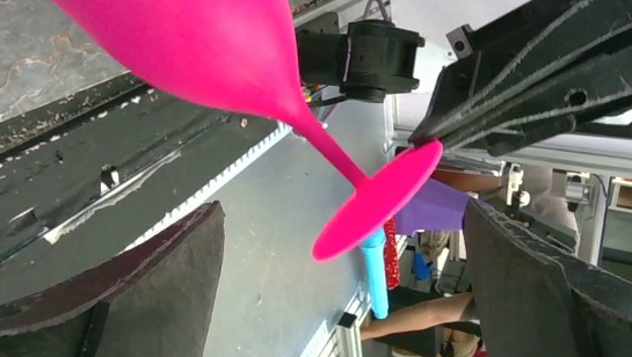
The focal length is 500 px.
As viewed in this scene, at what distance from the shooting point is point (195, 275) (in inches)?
4.80

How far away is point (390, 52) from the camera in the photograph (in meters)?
0.520

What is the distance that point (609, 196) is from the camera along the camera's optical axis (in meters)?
0.984

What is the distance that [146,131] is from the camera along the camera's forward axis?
0.434 metres

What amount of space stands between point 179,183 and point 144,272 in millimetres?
394

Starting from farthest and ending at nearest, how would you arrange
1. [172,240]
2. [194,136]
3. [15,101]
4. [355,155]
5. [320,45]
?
1. [355,155]
2. [320,45]
3. [194,136]
4. [15,101]
5. [172,240]

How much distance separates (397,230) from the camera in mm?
935

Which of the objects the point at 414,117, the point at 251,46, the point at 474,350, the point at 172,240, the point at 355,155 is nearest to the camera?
the point at 172,240

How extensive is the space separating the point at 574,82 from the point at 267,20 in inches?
5.65

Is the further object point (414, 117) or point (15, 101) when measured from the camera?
point (414, 117)

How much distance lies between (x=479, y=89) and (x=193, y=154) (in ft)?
1.028

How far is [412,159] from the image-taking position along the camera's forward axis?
0.687 feet

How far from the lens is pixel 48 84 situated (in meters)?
0.352

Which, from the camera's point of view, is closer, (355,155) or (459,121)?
(459,121)

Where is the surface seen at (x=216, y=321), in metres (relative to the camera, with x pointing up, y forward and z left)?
(-0.154, 0.563, 0.107)

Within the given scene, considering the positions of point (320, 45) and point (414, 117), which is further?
point (414, 117)

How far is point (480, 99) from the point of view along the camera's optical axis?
222 mm

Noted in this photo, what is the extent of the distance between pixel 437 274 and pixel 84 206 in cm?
456.6

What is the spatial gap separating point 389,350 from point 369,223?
3.982 m

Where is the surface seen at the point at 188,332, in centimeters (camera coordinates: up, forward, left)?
(-3.5, 11.8, 2.9)

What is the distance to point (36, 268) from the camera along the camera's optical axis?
0.366 m

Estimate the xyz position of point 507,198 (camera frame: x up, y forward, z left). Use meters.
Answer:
(-0.056, 1.361, -0.530)

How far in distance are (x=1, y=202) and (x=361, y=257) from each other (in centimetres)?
63.7
